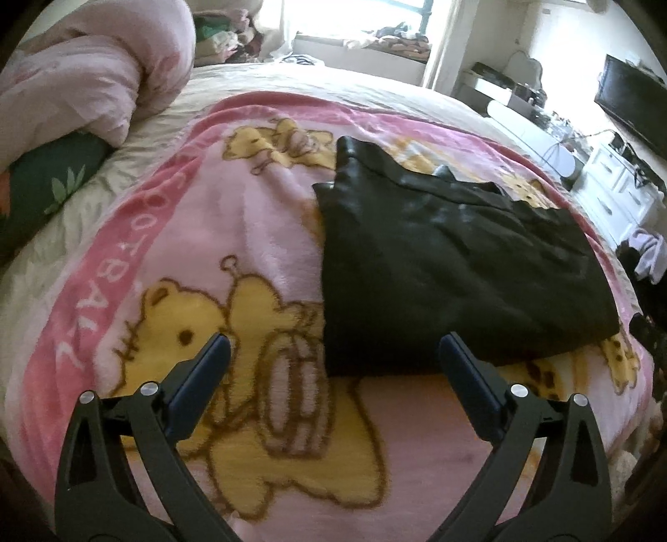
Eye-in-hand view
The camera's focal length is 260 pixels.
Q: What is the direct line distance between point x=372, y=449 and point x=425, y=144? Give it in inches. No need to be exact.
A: Looks like 22 inches.
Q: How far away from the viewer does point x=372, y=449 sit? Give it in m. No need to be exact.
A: 0.14 meters from the camera.
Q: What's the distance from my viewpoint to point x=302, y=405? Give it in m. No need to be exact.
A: About 0.15 meters.
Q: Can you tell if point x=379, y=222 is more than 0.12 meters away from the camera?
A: Yes.
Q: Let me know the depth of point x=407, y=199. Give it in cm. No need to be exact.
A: Roughly 25 centimeters from the viewpoint.
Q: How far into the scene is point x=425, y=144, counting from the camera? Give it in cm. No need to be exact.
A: Approximately 50 centimeters.
